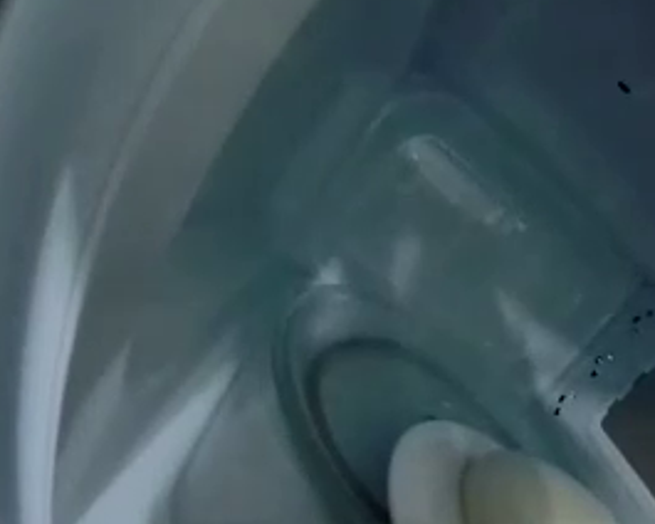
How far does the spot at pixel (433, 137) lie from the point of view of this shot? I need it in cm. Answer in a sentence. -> The spot at pixel (433, 137) sits 28.1 cm from the camera.
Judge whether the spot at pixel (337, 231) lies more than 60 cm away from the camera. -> No
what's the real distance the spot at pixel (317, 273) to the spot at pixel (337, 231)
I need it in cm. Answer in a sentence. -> The real-world distance between the spot at pixel (317, 273) and the spot at pixel (337, 231) is approximately 3.9 cm.
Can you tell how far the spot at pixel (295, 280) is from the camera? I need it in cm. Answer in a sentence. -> In camera coordinates, the spot at pixel (295, 280) has a depth of 26.9 cm.
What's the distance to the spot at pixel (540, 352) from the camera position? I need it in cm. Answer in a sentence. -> The depth of the spot at pixel (540, 352) is 30.9 cm.
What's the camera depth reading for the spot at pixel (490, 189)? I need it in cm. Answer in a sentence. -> The distance from the camera to the spot at pixel (490, 189) is 28.8 cm.
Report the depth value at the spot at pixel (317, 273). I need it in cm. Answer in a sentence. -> The image puts the spot at pixel (317, 273) at a depth of 29.8 cm.
